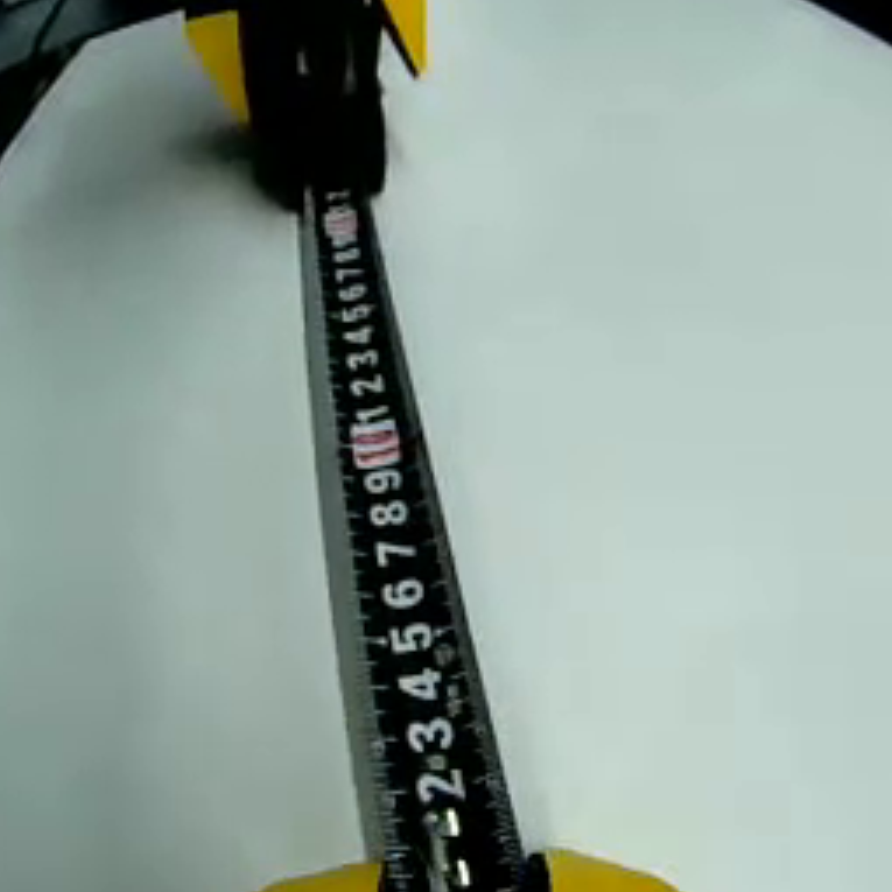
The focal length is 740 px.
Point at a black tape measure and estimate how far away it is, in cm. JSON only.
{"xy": [449, 848], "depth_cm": 11.8}
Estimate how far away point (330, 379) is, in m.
0.19
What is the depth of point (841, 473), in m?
0.17
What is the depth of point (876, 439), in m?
0.18
